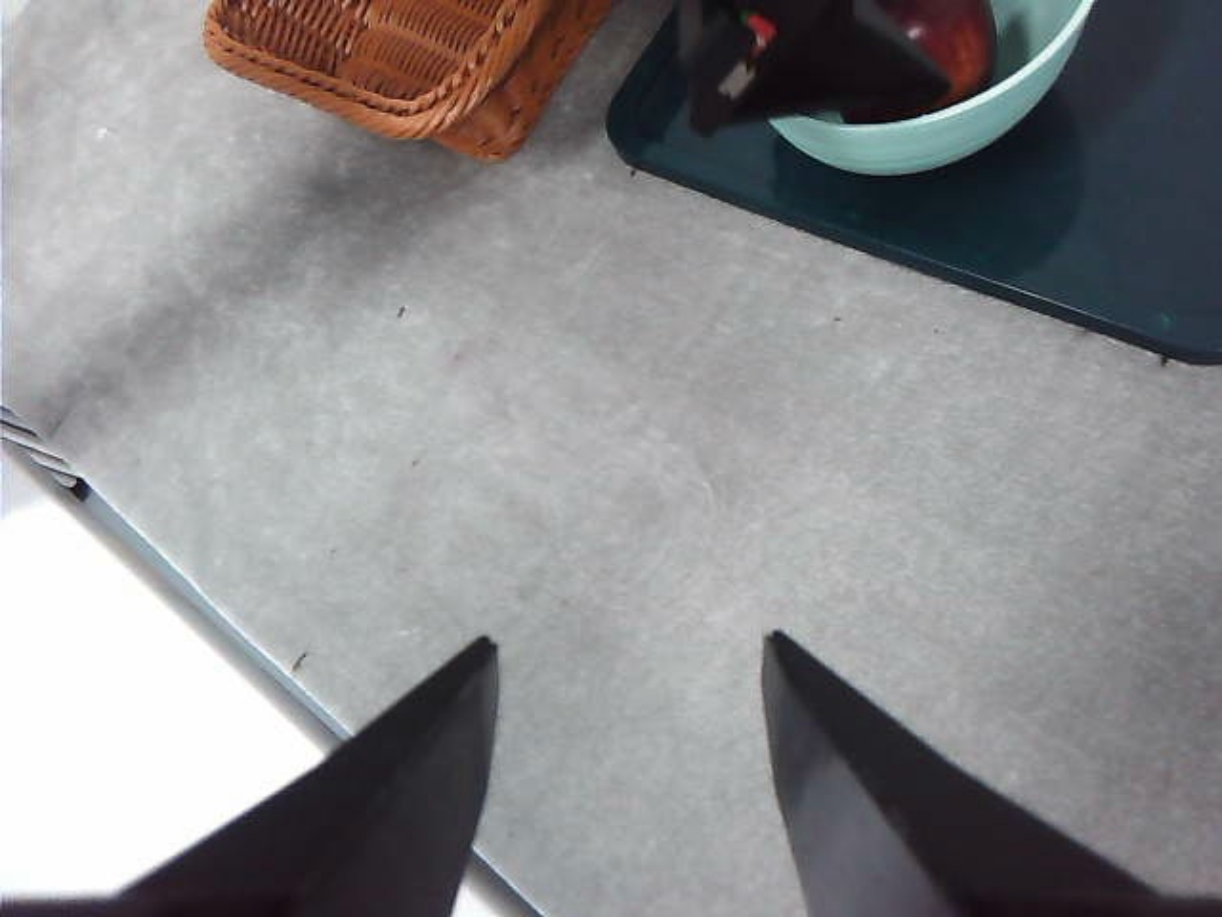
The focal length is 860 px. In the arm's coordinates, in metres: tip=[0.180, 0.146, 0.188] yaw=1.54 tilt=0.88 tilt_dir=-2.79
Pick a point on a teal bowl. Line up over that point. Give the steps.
Teal bowl: at (1037, 29)
Spot straight below the gripper: (846, 767)
Gap right in the image ≈ 0.093 m
Gap up in the image ≈ 0.233 m
Image right, in the arm's axes = (cos(yaw), sin(yaw)) = (cos(1.54), sin(1.54)) = (0.031, 1.000)
Image up, in the arm's axes = (-sin(yaw), cos(yaw)) = (-1.000, 0.031)
Move = gap right · image right + gap up · image up = 0.093 · (0.031, 1.000) + 0.233 · (-1.000, 0.031) = (-0.230, 0.100) m
New position = tip + move = (0.180, 0.146) + (-0.230, 0.100) = (-0.050, 0.246) m
Length of the move = √((-0.230)² + 0.100²) = 0.251 m
Lined up before the move (within 0.02 m)? 0.251 ≥ 0.02, so no
